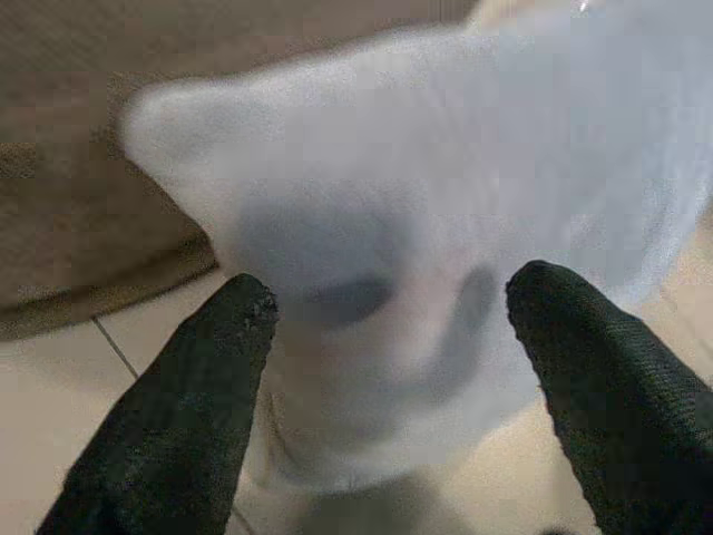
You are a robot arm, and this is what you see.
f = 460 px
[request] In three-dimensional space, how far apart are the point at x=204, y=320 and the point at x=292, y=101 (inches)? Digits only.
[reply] 2.6
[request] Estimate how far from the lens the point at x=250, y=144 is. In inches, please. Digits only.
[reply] 4.7
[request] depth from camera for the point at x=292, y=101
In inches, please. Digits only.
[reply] 4.8
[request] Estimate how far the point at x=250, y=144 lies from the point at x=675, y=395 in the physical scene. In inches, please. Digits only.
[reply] 4.1
